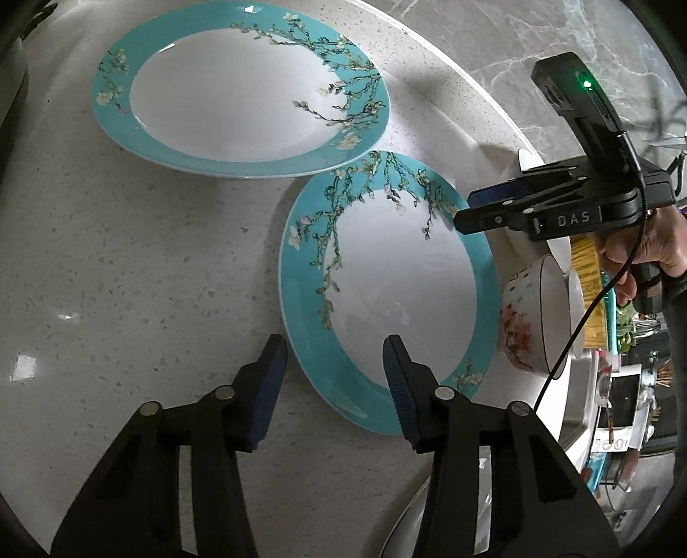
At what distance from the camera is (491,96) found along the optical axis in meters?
0.217

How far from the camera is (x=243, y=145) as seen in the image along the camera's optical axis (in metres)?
0.140

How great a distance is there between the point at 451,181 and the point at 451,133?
0.281ft

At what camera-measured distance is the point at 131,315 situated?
0.097 metres

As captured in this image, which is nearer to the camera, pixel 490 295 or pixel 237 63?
pixel 237 63

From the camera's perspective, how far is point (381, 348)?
6.08 inches

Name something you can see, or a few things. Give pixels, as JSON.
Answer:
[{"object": "speckled counter", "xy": [107, 266]}]

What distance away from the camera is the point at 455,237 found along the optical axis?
0.677 feet

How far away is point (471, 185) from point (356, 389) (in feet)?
0.802

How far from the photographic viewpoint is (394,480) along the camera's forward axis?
141mm

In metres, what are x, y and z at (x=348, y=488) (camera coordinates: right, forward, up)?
(0.007, 0.126, -0.134)

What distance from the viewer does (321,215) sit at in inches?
5.94

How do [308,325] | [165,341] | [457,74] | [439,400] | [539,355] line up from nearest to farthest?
[439,400] < [165,341] < [308,325] < [539,355] < [457,74]

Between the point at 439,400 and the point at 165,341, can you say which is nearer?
the point at 439,400

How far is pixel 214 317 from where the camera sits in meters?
0.117

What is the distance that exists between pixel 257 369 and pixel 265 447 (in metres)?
0.063

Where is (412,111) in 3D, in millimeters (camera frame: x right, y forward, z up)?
(80, 232, 174)

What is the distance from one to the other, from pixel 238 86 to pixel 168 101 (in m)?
0.053
